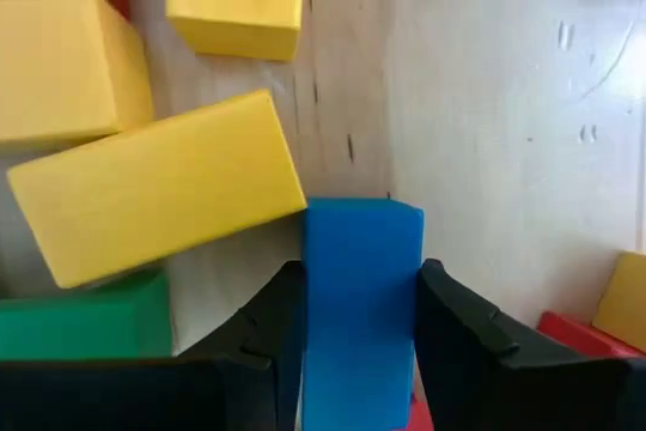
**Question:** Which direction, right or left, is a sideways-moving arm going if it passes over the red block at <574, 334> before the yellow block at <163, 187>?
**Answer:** Left

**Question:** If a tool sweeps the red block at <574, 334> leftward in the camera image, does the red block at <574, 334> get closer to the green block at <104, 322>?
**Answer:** Yes

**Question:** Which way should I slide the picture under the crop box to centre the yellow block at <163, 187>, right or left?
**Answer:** Right

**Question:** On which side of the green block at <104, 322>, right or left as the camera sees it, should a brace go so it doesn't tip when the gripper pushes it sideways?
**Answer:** Left

